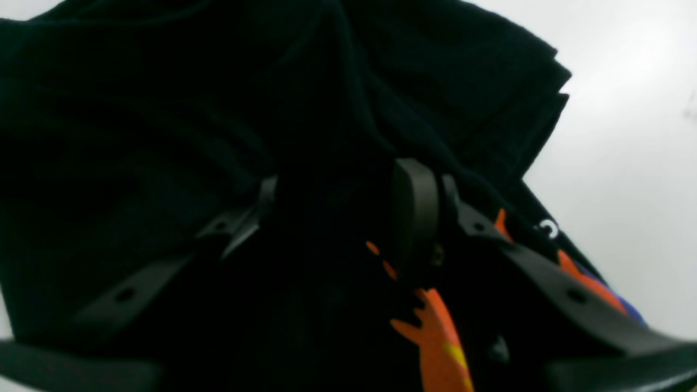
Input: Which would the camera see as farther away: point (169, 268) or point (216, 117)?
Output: Seen from the camera, of point (169, 268) and point (216, 117) the further one is point (216, 117).
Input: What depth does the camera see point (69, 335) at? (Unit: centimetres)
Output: In camera coordinates, point (69, 335) has a depth of 4.9 centimetres.
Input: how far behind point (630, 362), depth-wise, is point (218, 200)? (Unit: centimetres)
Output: Subtracting the depth of point (630, 362) from that of point (218, 200) gives 7.4 centimetres.
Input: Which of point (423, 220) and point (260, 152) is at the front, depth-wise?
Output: Comparing point (423, 220) with point (260, 152), the nearer to the camera is point (423, 220).
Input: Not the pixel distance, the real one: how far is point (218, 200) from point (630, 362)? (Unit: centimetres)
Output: Straight-line distance, point (218, 200) to point (630, 362): 12.2 centimetres.
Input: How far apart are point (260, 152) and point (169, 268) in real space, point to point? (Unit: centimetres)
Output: From point (260, 152) to point (169, 268) it is 6.4 centimetres.
